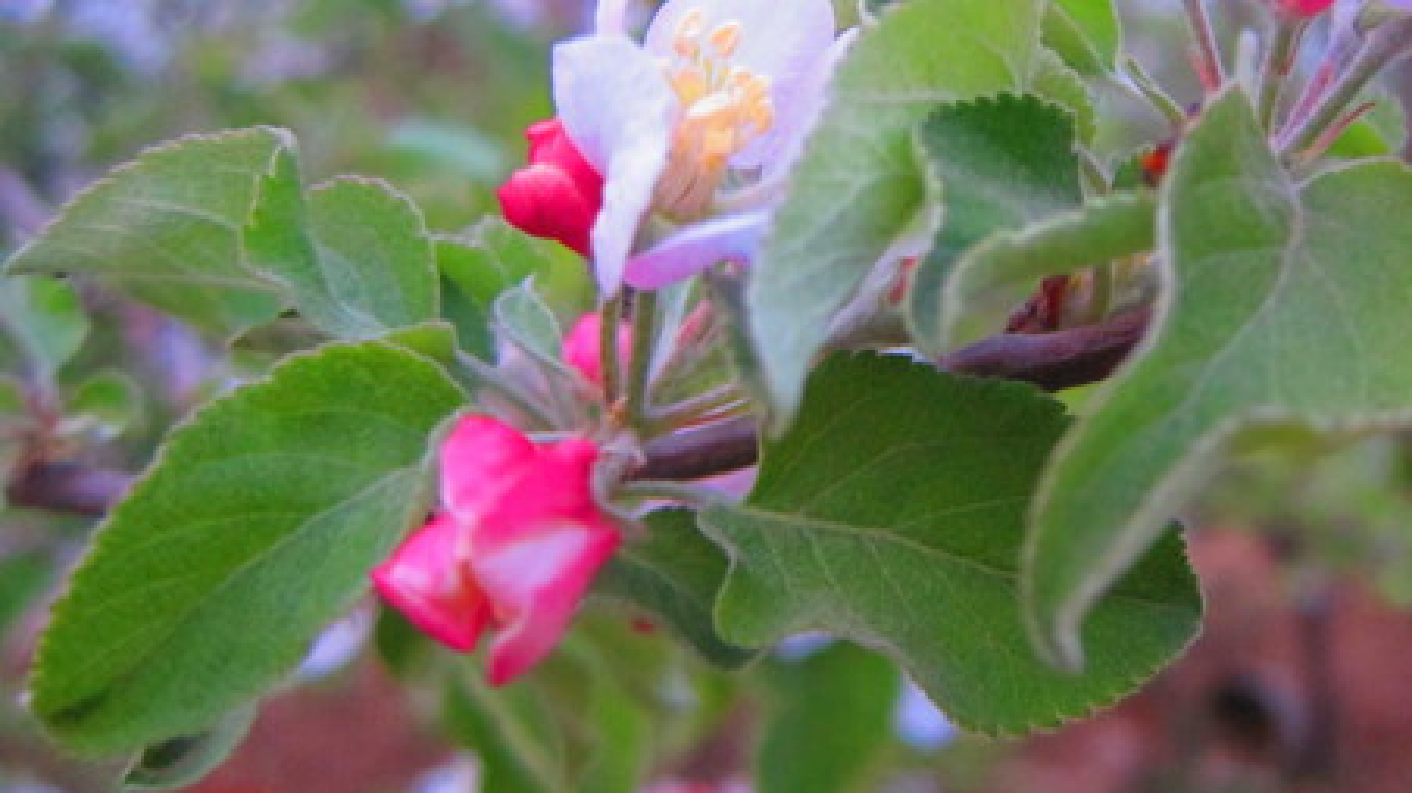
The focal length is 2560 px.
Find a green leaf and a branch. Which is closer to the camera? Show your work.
Green leaf: at (1254, 348), depth ≈ 17.2 cm
Branch: at (973, 360), depth ≈ 20.9 cm
Comparison: 17.2 < 20.9
Closer to the camera: green leaf
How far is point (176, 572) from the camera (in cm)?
19.5
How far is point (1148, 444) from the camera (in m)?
0.166
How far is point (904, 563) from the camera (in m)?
0.206
